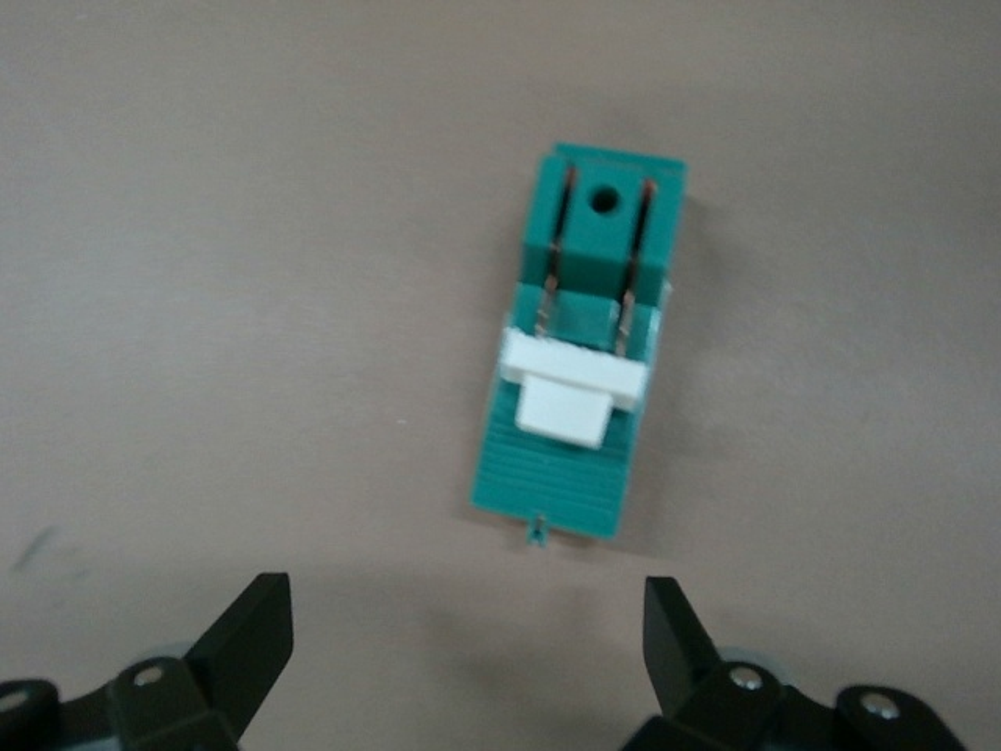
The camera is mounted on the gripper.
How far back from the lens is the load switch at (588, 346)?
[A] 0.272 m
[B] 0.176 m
B
